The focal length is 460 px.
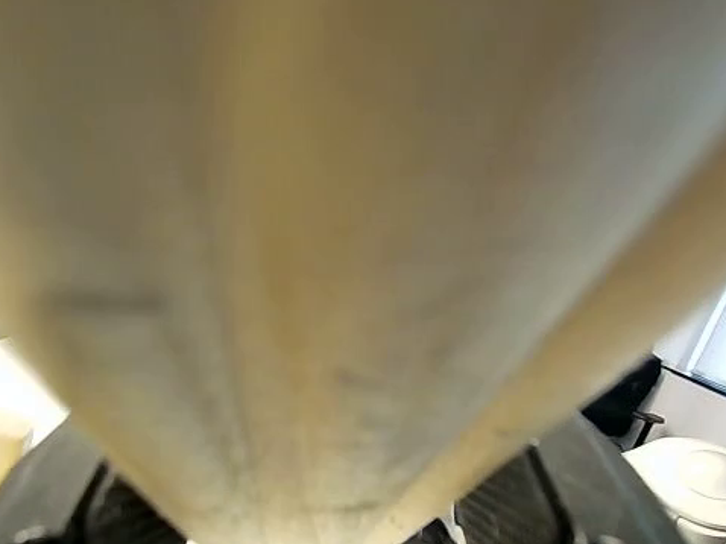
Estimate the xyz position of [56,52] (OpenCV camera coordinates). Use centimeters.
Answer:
(-2.2, -1.6, 3.4)

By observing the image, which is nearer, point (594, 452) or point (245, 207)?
point (245, 207)

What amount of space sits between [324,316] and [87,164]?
0.91 inches

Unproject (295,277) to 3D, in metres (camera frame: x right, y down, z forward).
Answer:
(-0.006, 0.001, 0.042)

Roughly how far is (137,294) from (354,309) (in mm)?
20

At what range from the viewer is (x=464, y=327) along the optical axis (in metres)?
0.04

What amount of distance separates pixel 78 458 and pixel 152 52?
4.9 cm

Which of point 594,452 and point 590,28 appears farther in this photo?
point 594,452

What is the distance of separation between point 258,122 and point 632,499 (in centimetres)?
5.9

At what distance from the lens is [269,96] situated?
3.4 centimetres

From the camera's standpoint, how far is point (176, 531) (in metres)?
0.07

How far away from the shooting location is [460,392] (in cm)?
5.1

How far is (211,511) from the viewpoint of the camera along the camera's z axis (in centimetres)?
6.2

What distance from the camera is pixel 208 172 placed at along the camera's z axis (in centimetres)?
3.7

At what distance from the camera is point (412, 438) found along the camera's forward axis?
0.06m

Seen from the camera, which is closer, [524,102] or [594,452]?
[524,102]

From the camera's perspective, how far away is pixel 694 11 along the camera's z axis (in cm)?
3.6

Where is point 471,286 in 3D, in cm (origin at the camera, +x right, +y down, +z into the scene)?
(1.0, 0.1, 4.3)

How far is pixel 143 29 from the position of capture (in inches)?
1.33

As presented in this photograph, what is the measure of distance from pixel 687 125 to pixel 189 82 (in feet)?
0.13
